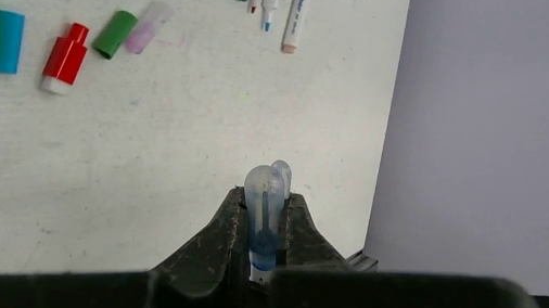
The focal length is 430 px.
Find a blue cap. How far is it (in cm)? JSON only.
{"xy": [8, 22], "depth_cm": 20.6}
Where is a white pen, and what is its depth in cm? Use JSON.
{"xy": [299, 5], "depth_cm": 40.7}
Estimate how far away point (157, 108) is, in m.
0.306
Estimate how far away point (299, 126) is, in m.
0.472
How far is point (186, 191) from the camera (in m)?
0.349
